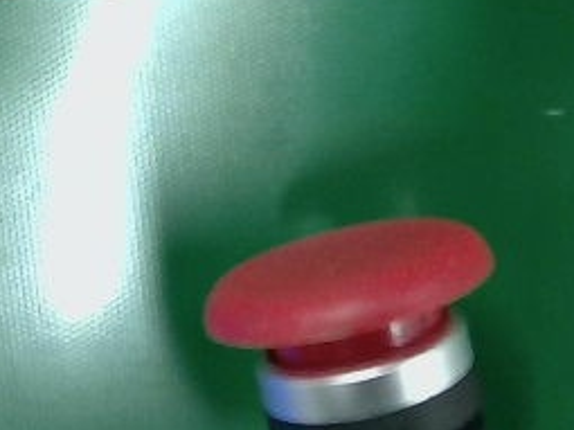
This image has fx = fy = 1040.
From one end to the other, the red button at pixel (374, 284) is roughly 43 mm.
